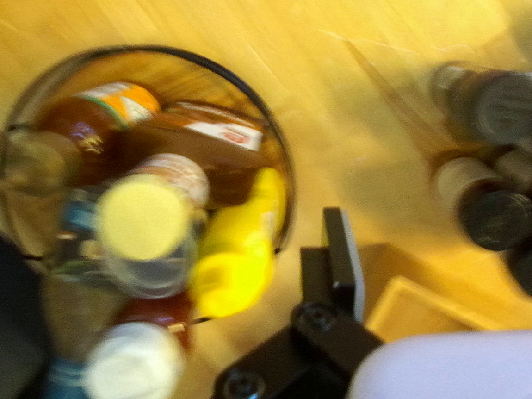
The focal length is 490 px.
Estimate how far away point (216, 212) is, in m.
0.318
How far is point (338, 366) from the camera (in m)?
0.094
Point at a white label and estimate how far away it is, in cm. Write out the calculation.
Pixel: (232, 133)
Endpoints: (199, 122), (260, 142)
Size in pixels = sqrt((260 - 199)**2 + (142 - 122)**2) = 64 px
Real size ~ 4.3 cm
Distance from the camera = focal length * real size / size in pixels = 490 * 4.3 / 64 = 32.9 cm
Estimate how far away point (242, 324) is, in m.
0.482
